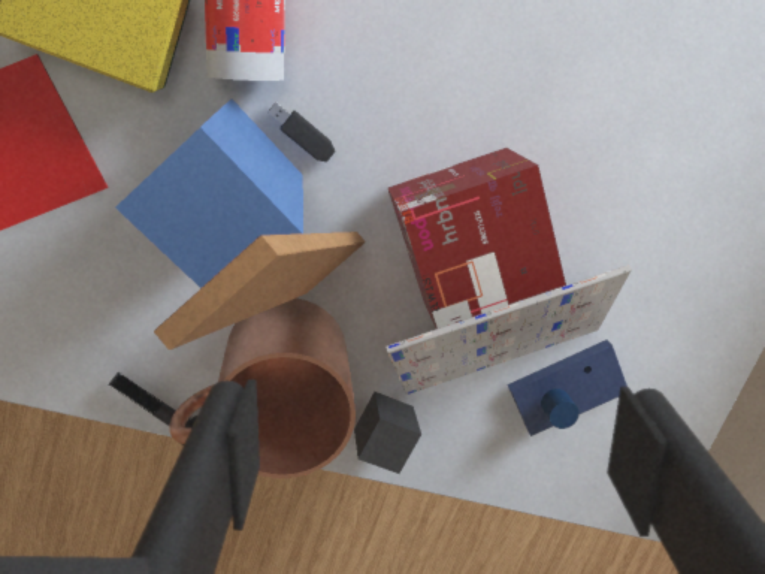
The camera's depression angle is 69 degrees.
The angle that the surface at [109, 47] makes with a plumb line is 90 degrees.
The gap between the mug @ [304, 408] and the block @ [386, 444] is 0.03 m.
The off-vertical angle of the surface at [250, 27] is 79 degrees.
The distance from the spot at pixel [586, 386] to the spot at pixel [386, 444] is 0.16 m.
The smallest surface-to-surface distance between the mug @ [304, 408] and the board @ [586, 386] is 0.13 m.
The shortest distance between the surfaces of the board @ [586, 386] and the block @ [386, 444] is 0.07 m.
